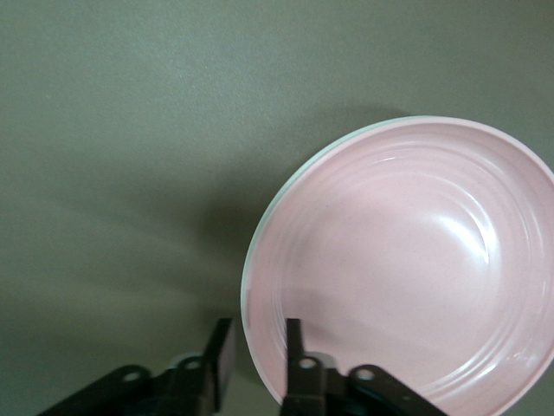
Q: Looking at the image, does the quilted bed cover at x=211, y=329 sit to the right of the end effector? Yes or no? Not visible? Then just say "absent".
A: absent
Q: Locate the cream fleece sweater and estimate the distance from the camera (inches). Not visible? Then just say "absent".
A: absent
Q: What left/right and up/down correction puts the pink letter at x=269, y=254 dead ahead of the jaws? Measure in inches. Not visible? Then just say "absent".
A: absent
